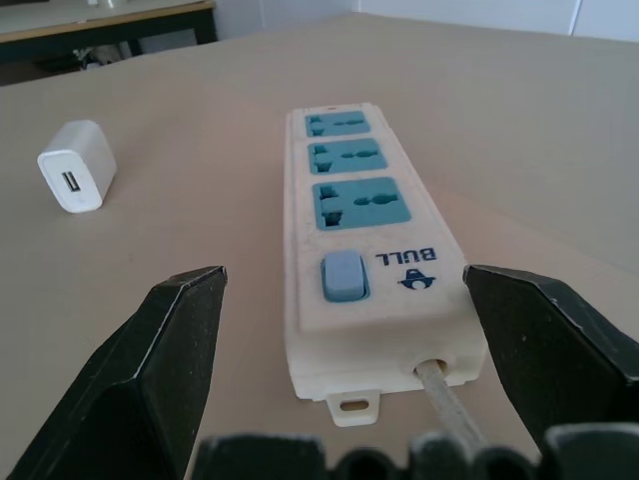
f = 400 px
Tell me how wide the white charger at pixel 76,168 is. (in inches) About 1.7 inches across.
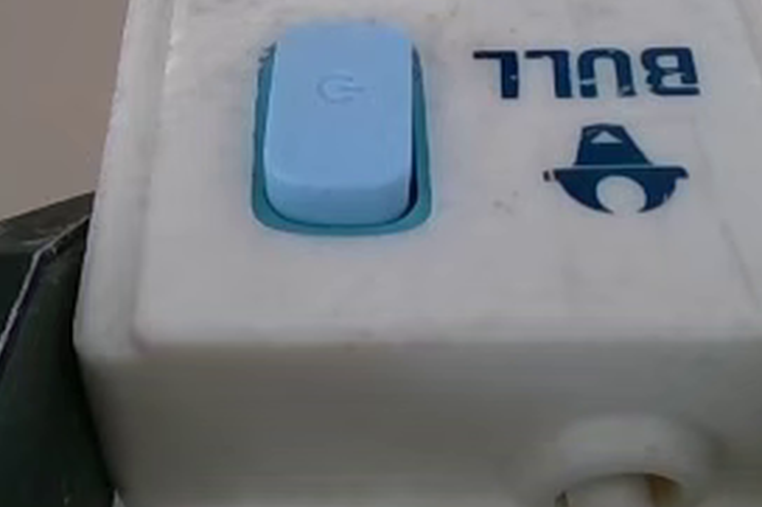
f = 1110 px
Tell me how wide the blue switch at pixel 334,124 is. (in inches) About 0.5 inches across.
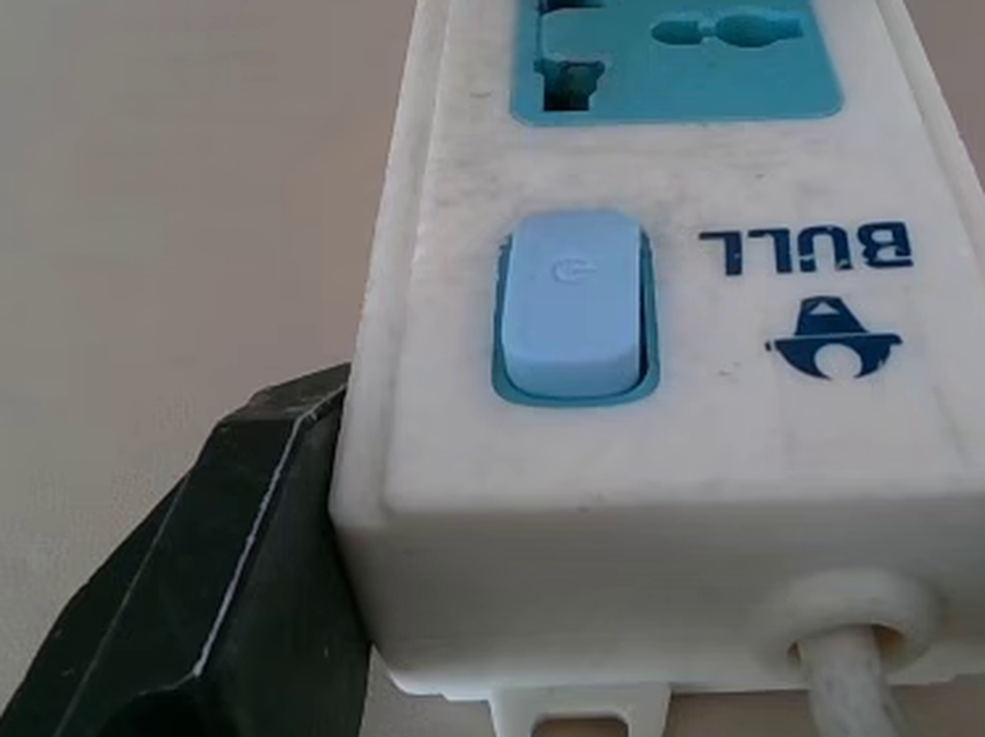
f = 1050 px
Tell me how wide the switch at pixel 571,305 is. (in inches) About 0.4 inches across.
